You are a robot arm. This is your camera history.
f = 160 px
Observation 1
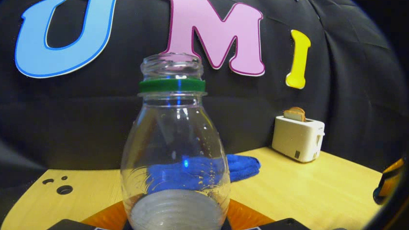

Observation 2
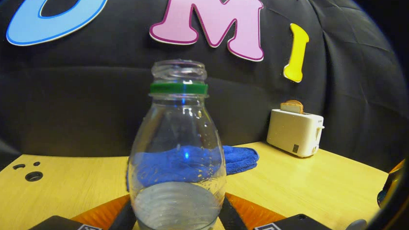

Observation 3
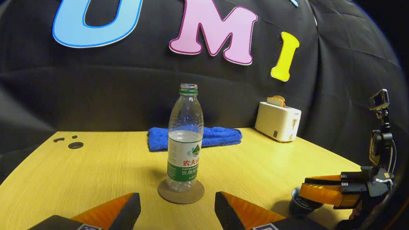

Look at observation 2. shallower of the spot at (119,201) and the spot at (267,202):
the spot at (119,201)
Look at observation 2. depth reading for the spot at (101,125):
13.1 inches
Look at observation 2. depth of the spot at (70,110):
11.1 inches
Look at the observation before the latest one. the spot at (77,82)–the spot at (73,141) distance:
7.3 inches
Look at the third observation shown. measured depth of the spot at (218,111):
25.7 inches
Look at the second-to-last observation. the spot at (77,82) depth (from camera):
10.8 inches
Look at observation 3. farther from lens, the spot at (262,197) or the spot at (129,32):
the spot at (129,32)
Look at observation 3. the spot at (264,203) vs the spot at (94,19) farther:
the spot at (94,19)
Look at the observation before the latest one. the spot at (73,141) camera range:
11.9 inches
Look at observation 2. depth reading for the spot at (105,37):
10.8 inches
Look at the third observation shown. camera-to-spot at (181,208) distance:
8.9 inches
